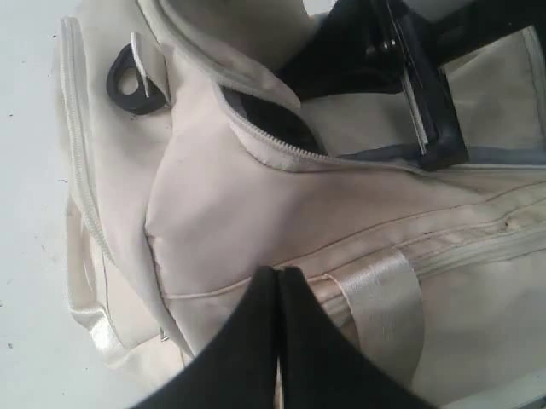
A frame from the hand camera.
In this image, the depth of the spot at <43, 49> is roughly 48.0 cm.
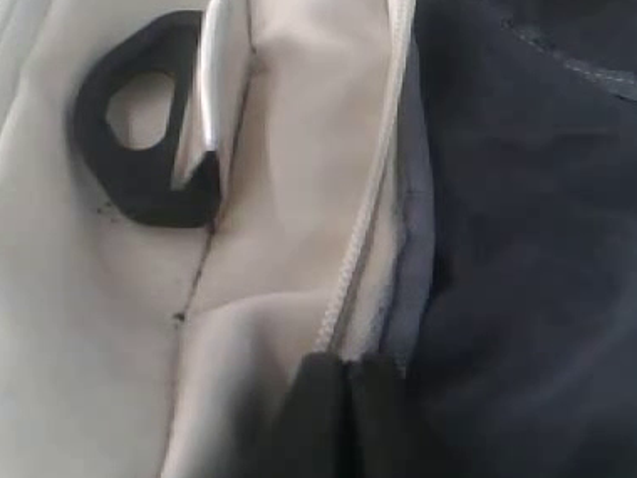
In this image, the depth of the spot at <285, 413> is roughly 9.8 cm.
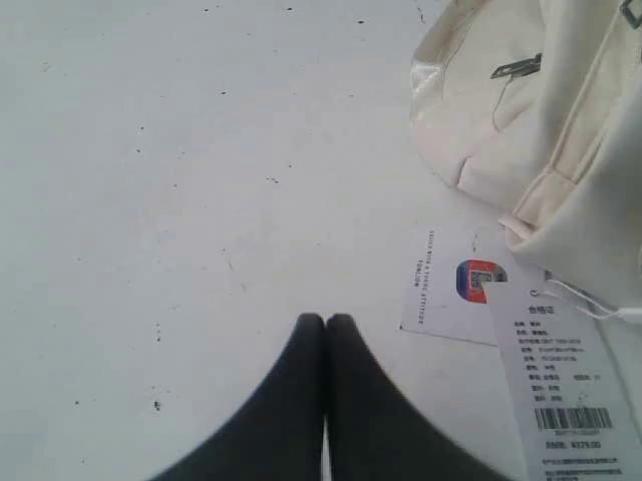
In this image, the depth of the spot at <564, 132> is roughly 17.9 cm.
